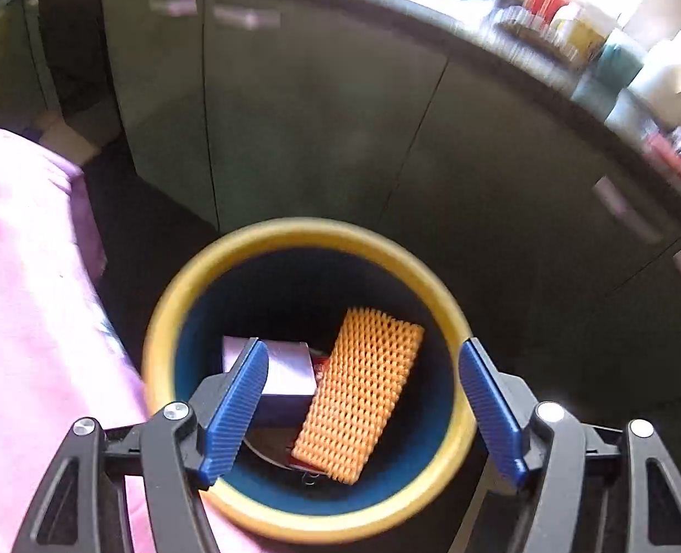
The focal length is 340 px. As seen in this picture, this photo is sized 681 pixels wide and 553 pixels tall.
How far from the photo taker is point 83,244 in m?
0.401

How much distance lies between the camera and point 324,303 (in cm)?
32.2

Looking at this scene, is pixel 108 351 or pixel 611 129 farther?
pixel 611 129

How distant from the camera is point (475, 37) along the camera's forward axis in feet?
0.934

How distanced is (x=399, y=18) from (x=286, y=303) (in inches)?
13.56

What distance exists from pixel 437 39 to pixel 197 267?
348mm

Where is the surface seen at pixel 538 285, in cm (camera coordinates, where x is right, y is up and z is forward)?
(33.5, -1.9, 50.8)

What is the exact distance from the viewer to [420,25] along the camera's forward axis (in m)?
0.303

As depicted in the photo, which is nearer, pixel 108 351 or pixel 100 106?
pixel 108 351

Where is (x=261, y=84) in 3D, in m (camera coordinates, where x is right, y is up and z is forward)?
(-0.133, 0.309, 0.480)

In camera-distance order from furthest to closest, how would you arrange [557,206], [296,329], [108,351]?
[557,206] > [296,329] > [108,351]

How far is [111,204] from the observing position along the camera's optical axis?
3.105ft

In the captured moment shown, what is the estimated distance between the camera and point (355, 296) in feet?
1.012

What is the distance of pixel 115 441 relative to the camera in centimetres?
6.9

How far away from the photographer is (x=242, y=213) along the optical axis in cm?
80.7

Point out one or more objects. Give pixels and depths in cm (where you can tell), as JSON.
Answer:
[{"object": "purple box", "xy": [283, 373], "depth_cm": 27.5}, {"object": "orange foam net", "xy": [360, 395]}, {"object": "yellow-rimmed dark blue trash bin", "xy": [310, 522], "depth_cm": 16.5}]

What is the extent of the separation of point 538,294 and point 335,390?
438mm

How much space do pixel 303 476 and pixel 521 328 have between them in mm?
529
